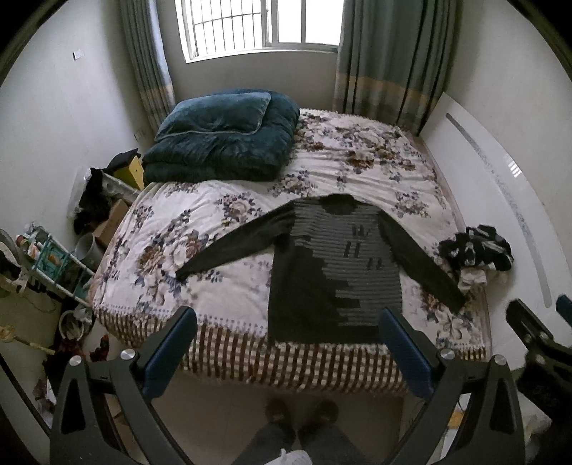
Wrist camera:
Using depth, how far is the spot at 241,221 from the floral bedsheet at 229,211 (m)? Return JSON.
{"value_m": 0.095}
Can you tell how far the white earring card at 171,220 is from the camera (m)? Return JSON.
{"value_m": null}
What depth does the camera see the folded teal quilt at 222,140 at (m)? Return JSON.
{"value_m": 1.115}
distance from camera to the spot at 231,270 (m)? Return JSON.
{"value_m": 0.897}
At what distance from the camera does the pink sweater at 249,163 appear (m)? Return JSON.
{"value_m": null}
